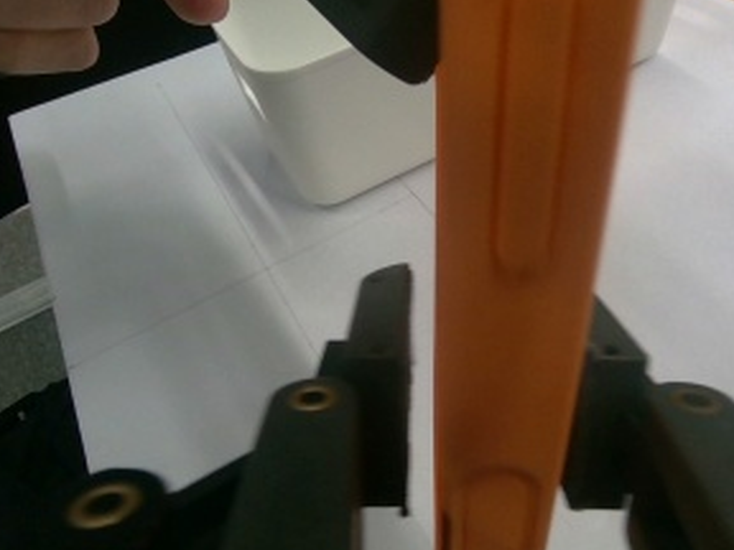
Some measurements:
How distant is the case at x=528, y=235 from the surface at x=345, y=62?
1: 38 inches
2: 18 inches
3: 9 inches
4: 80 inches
3
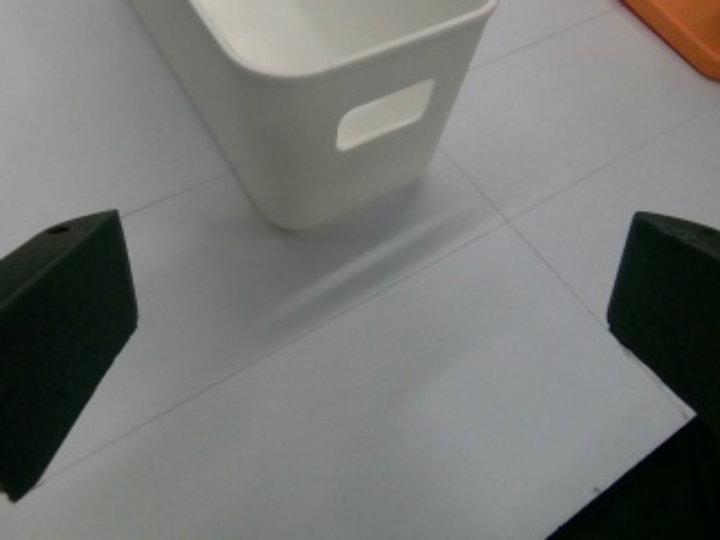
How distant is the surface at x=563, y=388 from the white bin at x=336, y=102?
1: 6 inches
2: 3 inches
1
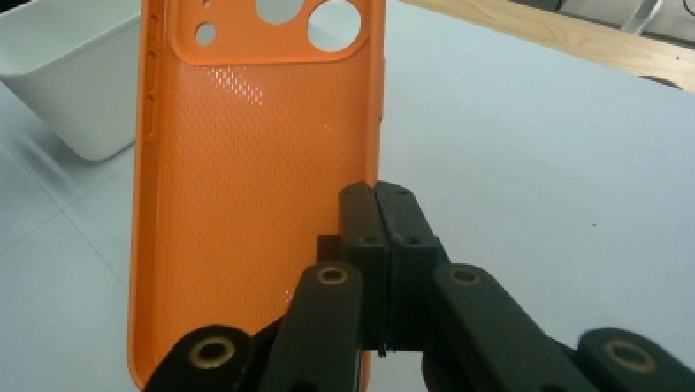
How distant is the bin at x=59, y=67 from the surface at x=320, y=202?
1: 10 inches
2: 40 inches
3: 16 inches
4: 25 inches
1
